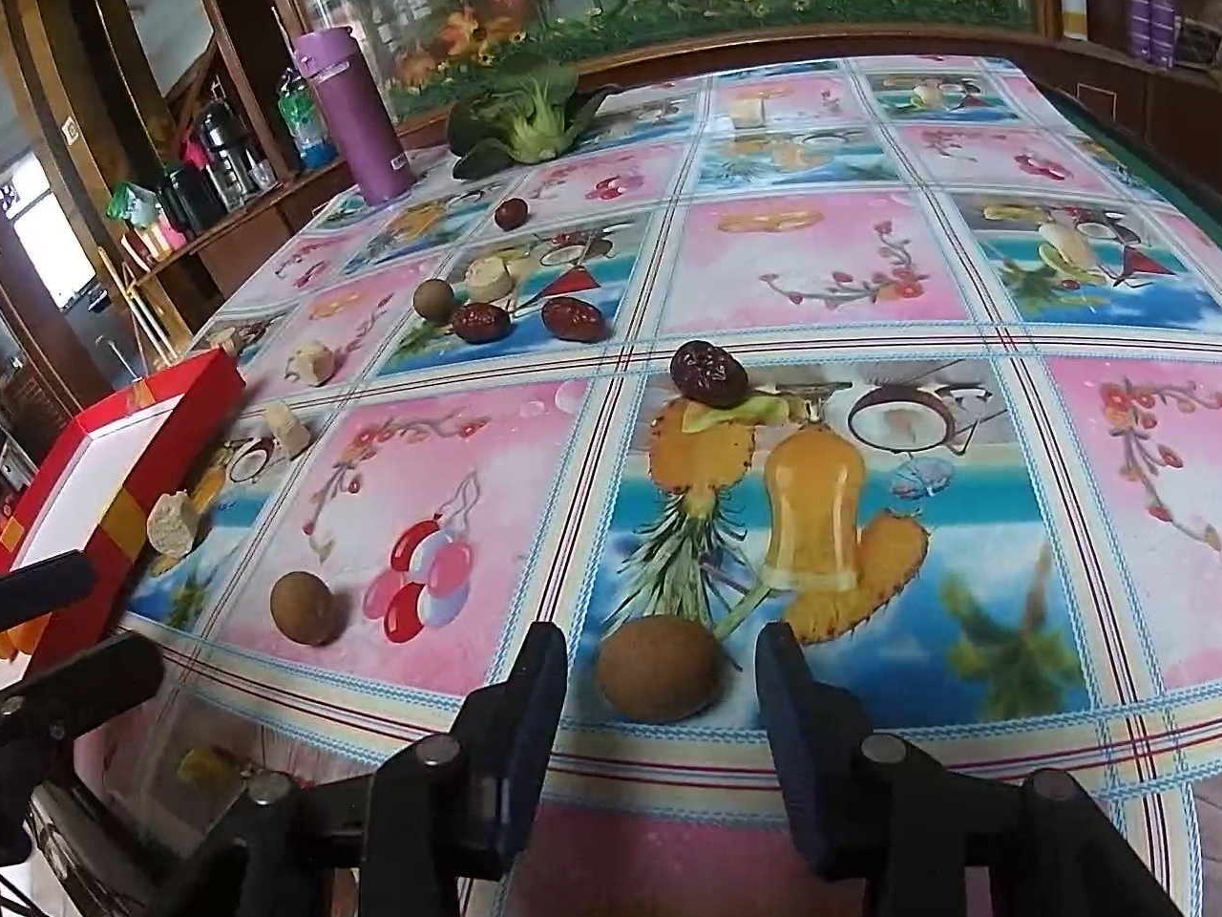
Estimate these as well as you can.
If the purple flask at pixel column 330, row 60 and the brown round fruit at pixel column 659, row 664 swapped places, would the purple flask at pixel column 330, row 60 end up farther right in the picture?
Yes
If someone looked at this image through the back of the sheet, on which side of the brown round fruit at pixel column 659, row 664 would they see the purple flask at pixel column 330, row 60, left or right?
Right
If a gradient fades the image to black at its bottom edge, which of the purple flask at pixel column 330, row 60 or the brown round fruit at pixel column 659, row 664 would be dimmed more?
The brown round fruit
